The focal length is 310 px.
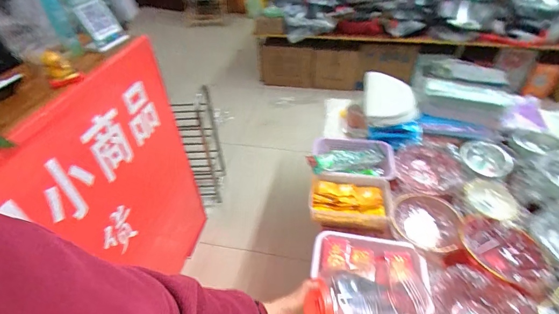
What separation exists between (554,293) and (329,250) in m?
0.601

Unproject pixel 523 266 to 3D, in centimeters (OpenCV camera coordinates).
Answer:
(70.5, 31.7, 90.1)

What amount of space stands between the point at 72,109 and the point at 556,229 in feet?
5.807

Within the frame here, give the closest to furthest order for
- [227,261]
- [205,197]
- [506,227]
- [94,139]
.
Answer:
1. [94,139]
2. [506,227]
3. [227,261]
4. [205,197]

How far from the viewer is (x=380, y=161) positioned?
4.157ft

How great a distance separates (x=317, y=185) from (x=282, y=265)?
1.912ft

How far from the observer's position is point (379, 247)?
95.3 centimetres

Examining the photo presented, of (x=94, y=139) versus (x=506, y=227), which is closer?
(x=94, y=139)

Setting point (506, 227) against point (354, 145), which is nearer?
point (506, 227)

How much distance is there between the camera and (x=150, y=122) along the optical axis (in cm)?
119.0

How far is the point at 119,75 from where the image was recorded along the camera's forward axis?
1.192 metres

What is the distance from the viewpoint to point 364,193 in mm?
1122

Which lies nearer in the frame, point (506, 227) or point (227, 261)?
point (506, 227)

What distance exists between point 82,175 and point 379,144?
1064 millimetres

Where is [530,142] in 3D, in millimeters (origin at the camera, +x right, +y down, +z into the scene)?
(1045, -61, 1294)

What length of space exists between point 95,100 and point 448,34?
8.122ft

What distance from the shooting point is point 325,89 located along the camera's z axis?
2838 millimetres

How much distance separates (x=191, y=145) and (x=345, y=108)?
827mm

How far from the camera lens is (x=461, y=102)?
4.378 ft

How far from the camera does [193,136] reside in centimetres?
165.3

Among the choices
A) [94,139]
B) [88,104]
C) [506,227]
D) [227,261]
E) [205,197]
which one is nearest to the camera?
[94,139]

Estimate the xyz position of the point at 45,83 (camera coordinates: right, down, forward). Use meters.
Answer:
(-0.697, -0.220, 0.927)

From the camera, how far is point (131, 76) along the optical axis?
1213 millimetres
